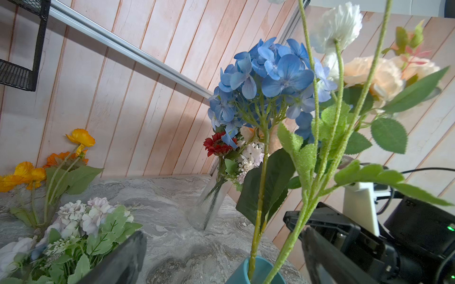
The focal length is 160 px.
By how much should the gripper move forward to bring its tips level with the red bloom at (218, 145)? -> Looks like 31.1cm.
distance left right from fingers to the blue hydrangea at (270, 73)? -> 5.2cm to the right, more or less.
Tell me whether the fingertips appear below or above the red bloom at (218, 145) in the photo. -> In the photo, the fingertips are below the red bloom at (218, 145).
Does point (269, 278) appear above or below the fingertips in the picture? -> Point (269, 278) appears below the fingertips in the picture.
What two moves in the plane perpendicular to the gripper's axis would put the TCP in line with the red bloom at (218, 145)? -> It's 0.7cm to the left and 9.5cm down in the gripper's frame.
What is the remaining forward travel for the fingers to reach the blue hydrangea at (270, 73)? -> 11.7cm in the pointing direction.
